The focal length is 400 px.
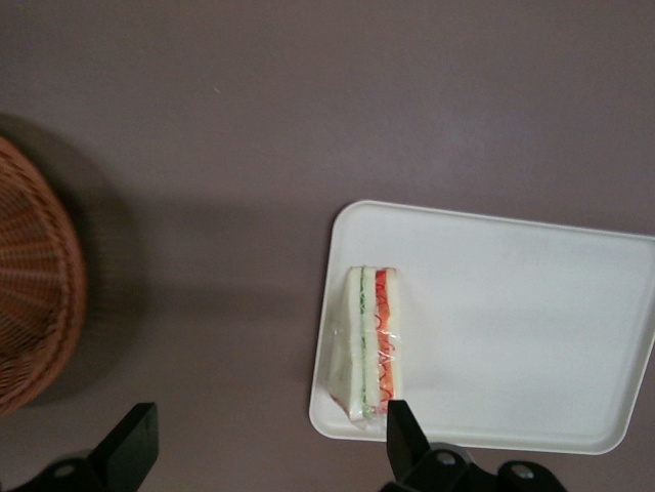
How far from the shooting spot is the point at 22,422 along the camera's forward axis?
0.42 meters

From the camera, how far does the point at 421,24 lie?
1.231 feet

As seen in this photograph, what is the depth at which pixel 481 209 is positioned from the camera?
1.356ft

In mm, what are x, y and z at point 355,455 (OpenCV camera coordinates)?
(29, 238, 461)

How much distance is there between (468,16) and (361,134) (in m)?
0.15

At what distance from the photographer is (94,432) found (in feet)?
1.42

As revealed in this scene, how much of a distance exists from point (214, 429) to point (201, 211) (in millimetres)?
244

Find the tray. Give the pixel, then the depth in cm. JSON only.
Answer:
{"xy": [532, 338], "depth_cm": 44.4}

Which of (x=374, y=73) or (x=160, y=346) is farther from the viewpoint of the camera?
(x=160, y=346)

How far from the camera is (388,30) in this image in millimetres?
374

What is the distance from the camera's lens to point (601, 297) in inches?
17.34

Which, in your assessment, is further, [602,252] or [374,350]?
[602,252]

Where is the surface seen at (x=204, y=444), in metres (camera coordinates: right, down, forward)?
(-0.142, 0.217, 0.444)

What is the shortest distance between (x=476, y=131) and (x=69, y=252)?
394 mm

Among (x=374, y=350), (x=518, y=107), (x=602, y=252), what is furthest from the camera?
(x=602, y=252)

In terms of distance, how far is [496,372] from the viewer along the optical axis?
449 millimetres

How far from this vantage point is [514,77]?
15.37 inches

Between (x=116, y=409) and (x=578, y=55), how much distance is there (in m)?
0.60
